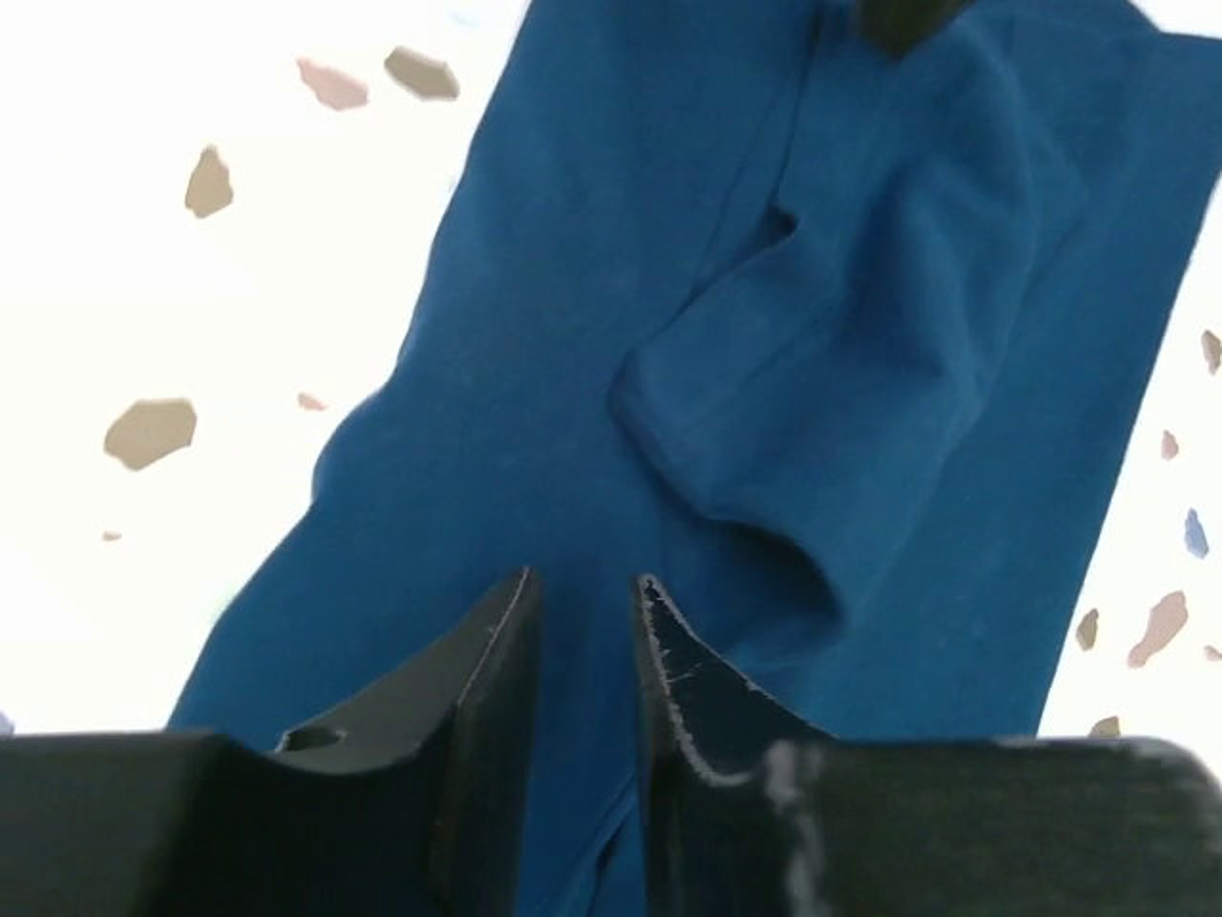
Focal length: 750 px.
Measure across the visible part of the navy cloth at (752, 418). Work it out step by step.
Actual span ~ 20.1 cm
Opposite edges: (433, 256), (1077, 585)
Span in pixels = sqrt((1077 - 433)**2 + (585 - 256)**2) = 723 px
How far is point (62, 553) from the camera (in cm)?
16.5
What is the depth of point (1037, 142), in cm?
21.9
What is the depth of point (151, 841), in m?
0.033
